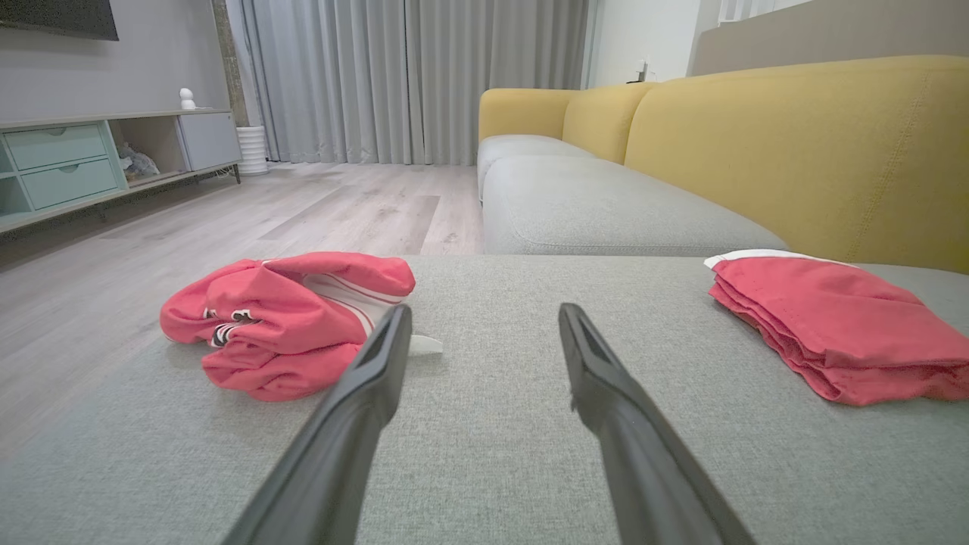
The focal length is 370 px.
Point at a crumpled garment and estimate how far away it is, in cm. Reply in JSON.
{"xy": [288, 322], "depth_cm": 21.4}
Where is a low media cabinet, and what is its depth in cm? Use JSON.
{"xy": [76, 160], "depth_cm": 147.8}
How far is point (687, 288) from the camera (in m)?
0.382
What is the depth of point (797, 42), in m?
1.079
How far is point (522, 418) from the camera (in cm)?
22.8
